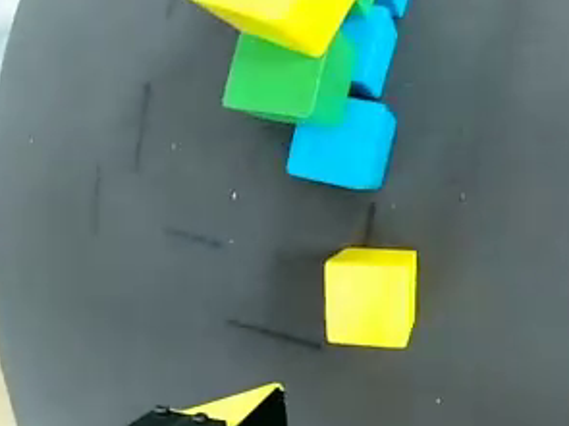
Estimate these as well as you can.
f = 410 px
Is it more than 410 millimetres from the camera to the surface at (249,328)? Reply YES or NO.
NO
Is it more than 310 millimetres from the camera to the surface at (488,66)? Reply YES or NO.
NO
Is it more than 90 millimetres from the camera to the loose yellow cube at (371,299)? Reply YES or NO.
YES
